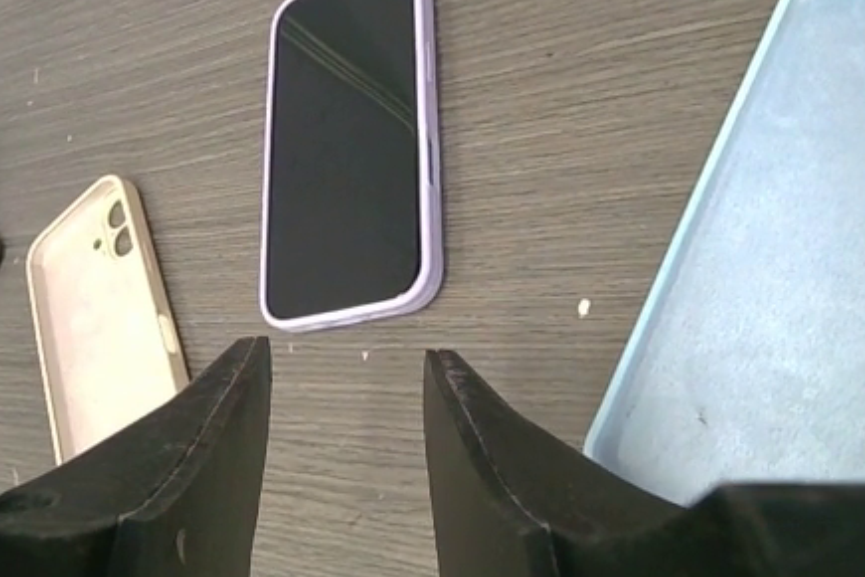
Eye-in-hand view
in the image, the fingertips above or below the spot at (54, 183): below
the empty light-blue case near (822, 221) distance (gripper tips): 0.144 metres
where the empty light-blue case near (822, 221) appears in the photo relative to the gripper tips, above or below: above
